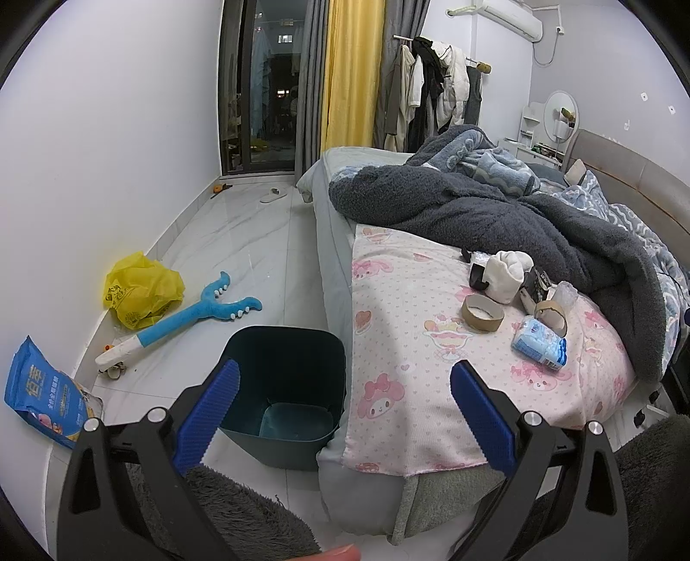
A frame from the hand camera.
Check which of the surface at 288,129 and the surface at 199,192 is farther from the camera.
the surface at 288,129
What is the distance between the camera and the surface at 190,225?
4.8 feet
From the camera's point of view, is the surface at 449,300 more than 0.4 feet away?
yes
